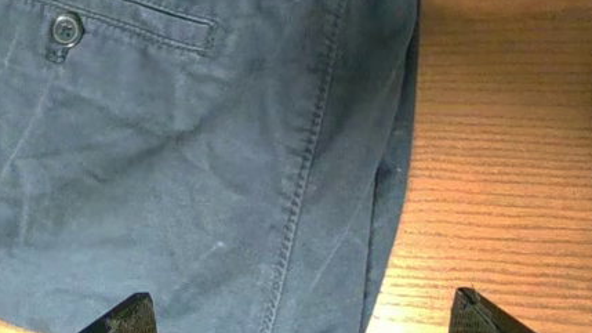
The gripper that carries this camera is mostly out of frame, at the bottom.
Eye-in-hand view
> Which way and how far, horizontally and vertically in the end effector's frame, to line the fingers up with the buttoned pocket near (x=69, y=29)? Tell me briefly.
The gripper should go 121 millimeters left and 38 millimeters up.
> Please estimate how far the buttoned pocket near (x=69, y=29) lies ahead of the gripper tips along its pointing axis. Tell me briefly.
168 millimeters.
